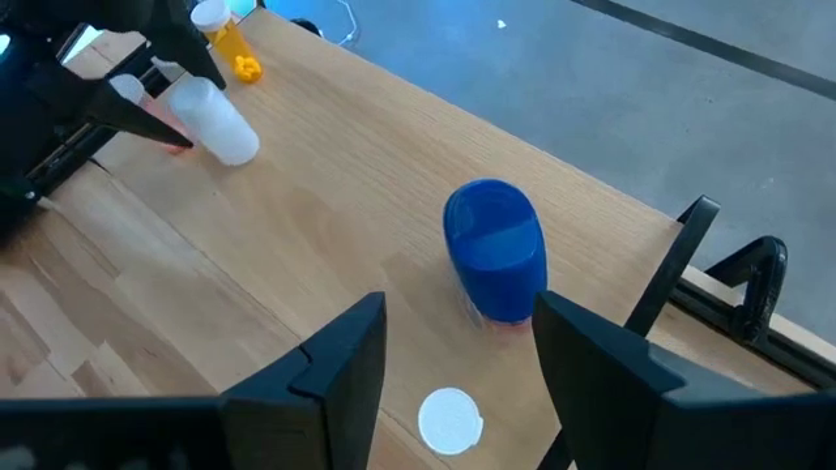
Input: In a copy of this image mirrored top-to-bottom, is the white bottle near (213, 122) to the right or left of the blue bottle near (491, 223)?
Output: Left
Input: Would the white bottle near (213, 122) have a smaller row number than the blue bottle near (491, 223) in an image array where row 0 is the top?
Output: Yes
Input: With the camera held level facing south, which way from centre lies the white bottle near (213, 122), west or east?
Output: East
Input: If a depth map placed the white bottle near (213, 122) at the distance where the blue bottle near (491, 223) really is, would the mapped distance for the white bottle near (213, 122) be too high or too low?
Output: Too low
